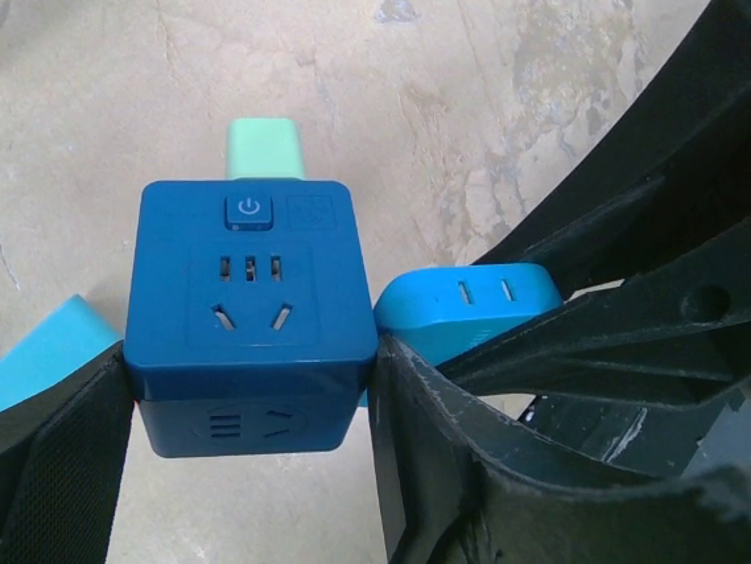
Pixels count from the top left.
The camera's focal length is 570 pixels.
### Sliding the blue cube socket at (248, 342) straight sideways out of the frame, which way is the longer trip, left or right?
Right

### Trimming one side off the image so that the blue cube socket is cut out, which side goes, the right or left?
Left

